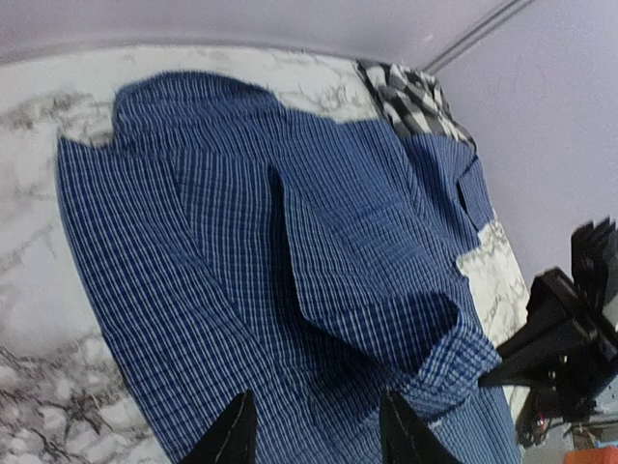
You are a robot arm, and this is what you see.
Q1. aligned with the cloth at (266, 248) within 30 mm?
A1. no

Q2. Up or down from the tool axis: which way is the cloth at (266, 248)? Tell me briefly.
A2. Shift down.

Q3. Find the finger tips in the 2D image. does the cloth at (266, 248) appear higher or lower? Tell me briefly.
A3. In the 2D image, the cloth at (266, 248) appears higher than the finger tips.

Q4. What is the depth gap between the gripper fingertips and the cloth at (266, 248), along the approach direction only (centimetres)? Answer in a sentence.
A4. Projected onto the approach axis, the distance from the fingertips to the cloth at (266, 248) comes to 18.5 cm.

